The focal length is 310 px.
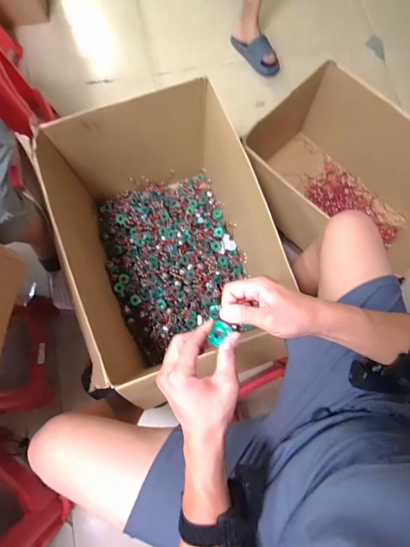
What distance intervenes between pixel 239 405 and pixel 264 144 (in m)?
0.871

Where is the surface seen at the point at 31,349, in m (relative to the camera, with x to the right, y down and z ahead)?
(-0.579, 0.254, 1.029)

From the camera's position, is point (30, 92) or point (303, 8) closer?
point (30, 92)

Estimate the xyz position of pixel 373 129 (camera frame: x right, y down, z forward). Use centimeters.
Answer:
(76.5, -65.1, 139.7)

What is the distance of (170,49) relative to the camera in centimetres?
135.4

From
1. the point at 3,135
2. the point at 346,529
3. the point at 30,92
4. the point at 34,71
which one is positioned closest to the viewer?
the point at 346,529

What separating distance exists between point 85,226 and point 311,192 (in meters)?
0.847

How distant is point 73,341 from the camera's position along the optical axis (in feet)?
3.582

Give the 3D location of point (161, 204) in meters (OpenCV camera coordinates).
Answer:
(-0.159, -0.254, 1.130)

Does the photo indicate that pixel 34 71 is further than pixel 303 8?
No

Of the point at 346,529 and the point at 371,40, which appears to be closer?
the point at 346,529

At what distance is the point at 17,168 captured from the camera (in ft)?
2.750

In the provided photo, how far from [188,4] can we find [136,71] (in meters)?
0.386

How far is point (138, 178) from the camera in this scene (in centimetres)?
107.8

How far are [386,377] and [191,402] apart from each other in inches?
9.93

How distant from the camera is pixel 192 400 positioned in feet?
1.080

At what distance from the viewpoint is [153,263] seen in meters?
1.030

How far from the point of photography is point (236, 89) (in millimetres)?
1310

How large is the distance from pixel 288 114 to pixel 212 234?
0.453 m

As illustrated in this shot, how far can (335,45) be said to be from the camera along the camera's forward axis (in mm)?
1463

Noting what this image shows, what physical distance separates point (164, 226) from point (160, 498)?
0.796m

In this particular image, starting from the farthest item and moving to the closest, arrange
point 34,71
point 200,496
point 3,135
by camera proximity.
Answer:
point 34,71
point 3,135
point 200,496

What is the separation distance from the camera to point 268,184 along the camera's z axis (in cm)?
92.5
